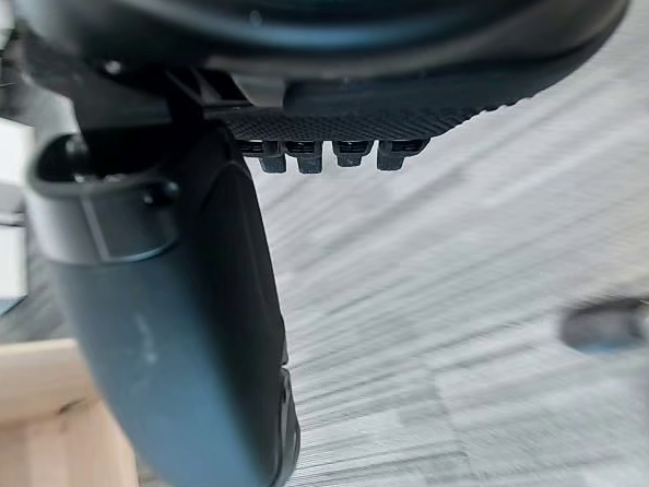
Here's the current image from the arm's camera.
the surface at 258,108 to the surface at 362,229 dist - 64.8 cm
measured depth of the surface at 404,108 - 6.0 cm
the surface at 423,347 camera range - 61.2 cm
